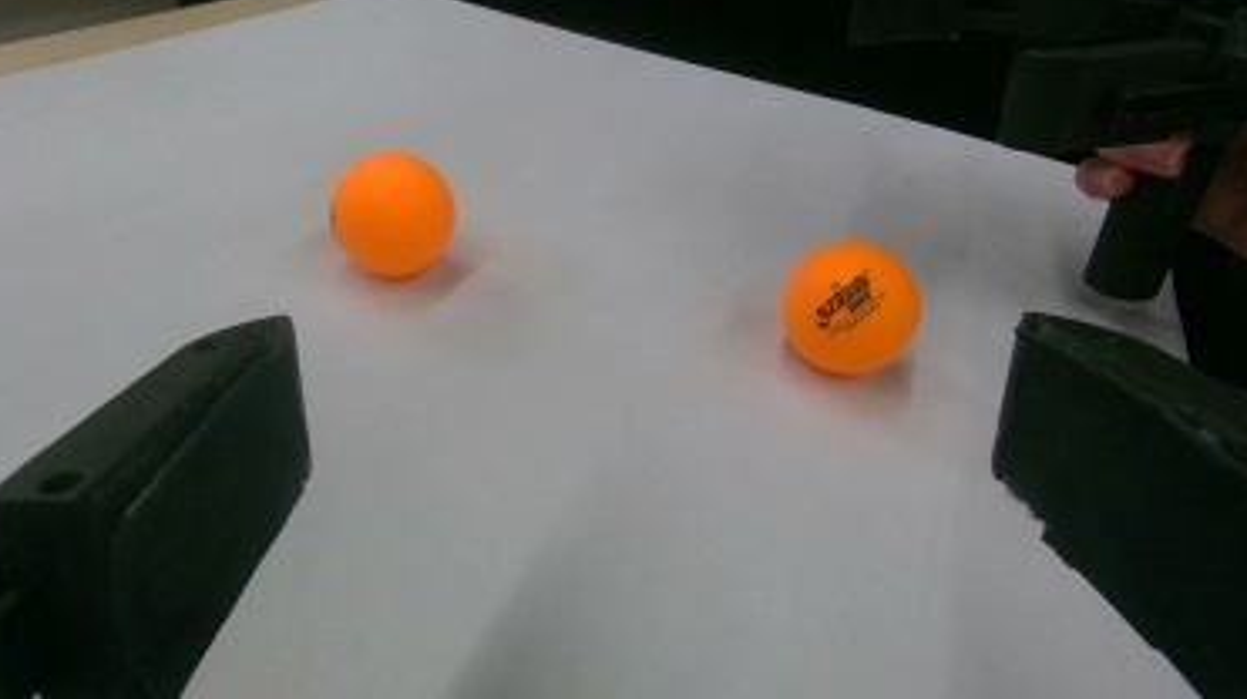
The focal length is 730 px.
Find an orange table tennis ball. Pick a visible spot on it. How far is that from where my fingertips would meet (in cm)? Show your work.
Where the fingertips would meet: pixel (637, 344), depth ≈ 11.4 cm
Orange table tennis ball: pixel (848, 294), depth ≈ 20.5 cm
Forward = object depth - fingertip depth = 20.5 - 11.4 = 9.1 cm
Right of the fingertips ≈ 6.7 cm
Down from the fingertips ≈ -0.8 cm
Total distance = √(forward² + right² + down²) = √(9.1² + 6.7² + (-0.8)²) = 11.3 cm
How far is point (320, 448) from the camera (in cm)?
18.5
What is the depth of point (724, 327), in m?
0.24
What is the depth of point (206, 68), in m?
0.37
